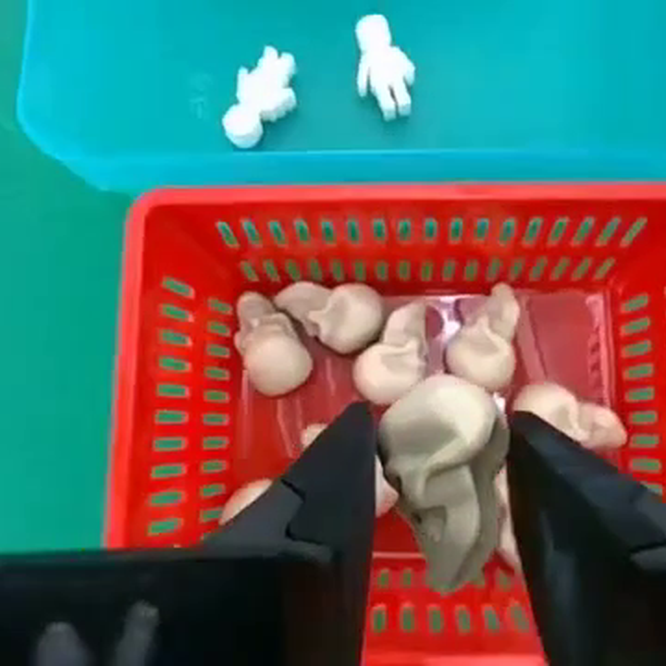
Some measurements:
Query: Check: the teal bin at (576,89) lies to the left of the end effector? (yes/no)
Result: No
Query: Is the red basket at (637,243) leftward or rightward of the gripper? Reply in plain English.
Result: Relative to my fingers, the red basket at (637,243) is on my right.
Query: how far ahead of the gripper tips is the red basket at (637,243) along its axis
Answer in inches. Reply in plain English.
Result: Along the tool axis, the red basket at (637,243) sits beyond the tool tip by 2.8 in.
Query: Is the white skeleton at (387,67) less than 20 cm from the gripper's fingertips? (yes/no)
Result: Yes
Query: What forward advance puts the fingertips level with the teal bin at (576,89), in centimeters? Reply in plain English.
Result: Moving straight along its axis, the tool tip reaches the level of the teal bin at (576,89) after 13.3 cm.
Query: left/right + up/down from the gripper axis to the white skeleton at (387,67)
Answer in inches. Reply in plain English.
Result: In gripper coordinates, pointing the fingers straight at the white skeleton at (387,67) calls for a shift of 0.4 in left and 2.7 in up.
